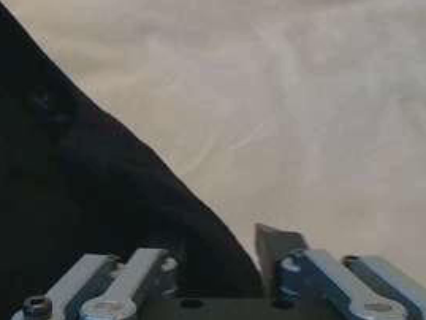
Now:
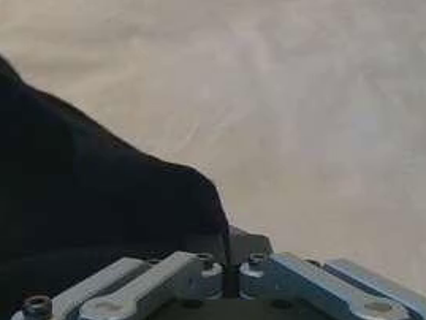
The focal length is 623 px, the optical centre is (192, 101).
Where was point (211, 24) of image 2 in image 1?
[235, 28]
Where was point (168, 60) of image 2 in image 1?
[186, 65]
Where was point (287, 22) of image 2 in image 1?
[317, 32]
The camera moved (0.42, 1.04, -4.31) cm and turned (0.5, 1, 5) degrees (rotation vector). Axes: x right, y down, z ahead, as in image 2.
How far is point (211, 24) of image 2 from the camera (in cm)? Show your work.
In image 1: (235, 28)
Lens distortion: small
Corrected for the turn = (235, 28) rotated by (-0.5, -1, -5) degrees = (218, 31)
Parallax in x = 218 - 211 = 7 px, too small to triangulate
Depth ≈ 52.1 cm
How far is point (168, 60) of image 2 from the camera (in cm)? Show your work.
In image 1: (186, 65)
Lens distortion: small
Corrected for the turn = (186, 65) rotated by (-0.5, -1, -5) degrees = (172, 72)
Parallax in y = 72 - 60 = 12 px
Pixels from centre = 72 - 101 = -29 px
Depth = (focal length × move down - pixels from centre × move ahead) / parallax = (623 × 1.04 - (-29) × (-4.31)) / 12 = (647.92 - 124.99) / 12 = 522.93 / 12 = 43.6 cm
